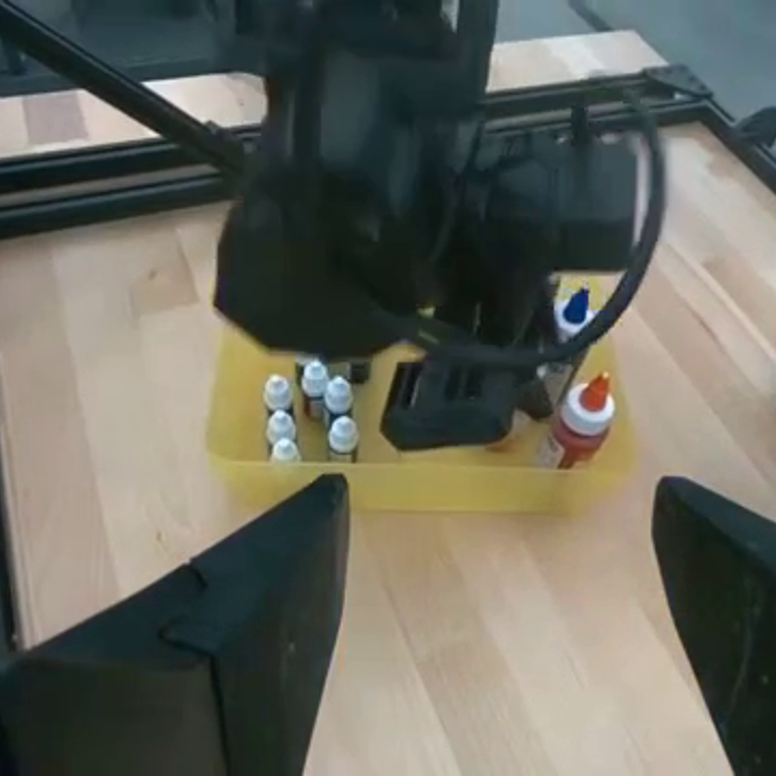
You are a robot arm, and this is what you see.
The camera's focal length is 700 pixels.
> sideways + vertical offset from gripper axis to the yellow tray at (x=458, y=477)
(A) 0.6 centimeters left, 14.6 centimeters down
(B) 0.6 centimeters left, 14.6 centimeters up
A
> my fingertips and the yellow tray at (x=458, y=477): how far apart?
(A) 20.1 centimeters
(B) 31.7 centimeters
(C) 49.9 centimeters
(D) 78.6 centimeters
B
